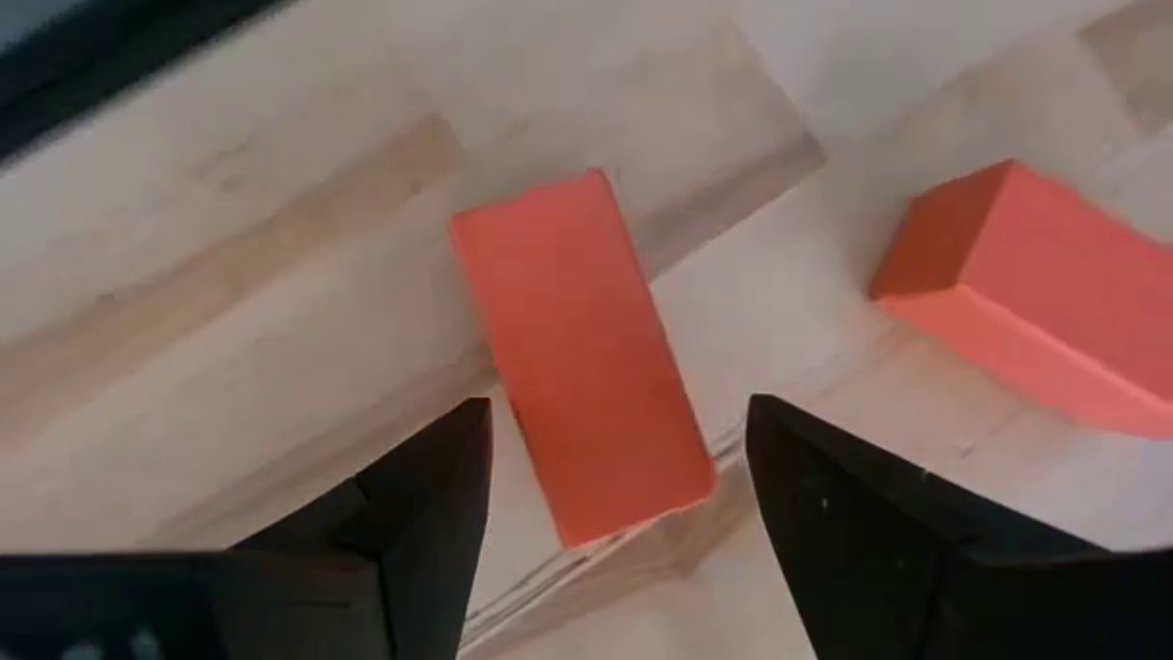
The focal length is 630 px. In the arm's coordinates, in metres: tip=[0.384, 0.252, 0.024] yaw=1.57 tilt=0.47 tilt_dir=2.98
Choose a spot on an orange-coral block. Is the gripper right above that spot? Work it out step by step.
Orange-coral block: at (579, 357)
Spot straight below the gripper: (624, 420)
Offset right in the image ≈ -0.008 m
Offset up in the image ≈ 0.011 m
Image right, in the arm's axes = (cos(yaw), sin(yaw)) = (cos(1.57), sin(1.57)) = (0.001, 1.000)
Image up, in the arm's axes = (-sin(yaw), cos(yaw)) = (-1.000, 0.001)
Move = offset right · image right + offset up · image up = -0.008 · (0.001, 1.000) + 0.011 · (-1.000, 0.001) = (-0.011, -0.008) m
New position = tip + move = (0.384, 0.252) + (-0.011, -0.008) = (0.373, 0.244) m
Length of the move = √((-0.011)² + (-0.008)²) = 0.014 m
Lined up (within 0.02 m)? 0.014 < 0.02, so yes
